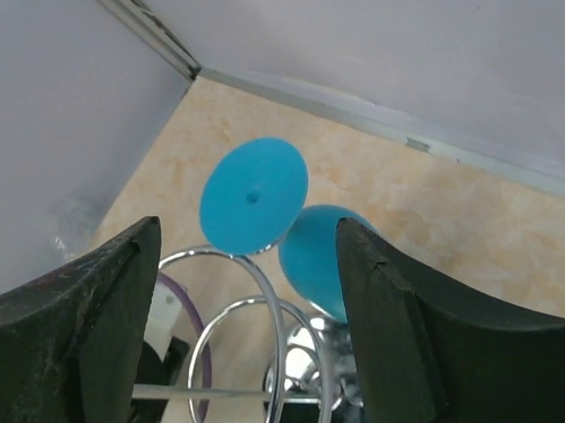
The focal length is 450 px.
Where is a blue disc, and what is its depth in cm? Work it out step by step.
Location: (256, 188)
Edge pixels: (225, 253), (281, 140)
Size in the image = √((281 − 225)² + (253 − 140)²) = 126 px
Physical size ≈ 7.4 cm
Depth = focal length × physical size / size in the image = 450 × 7.4 / 126 = 26.4 cm
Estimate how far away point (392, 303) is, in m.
0.089
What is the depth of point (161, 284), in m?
0.404
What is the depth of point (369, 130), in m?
0.528
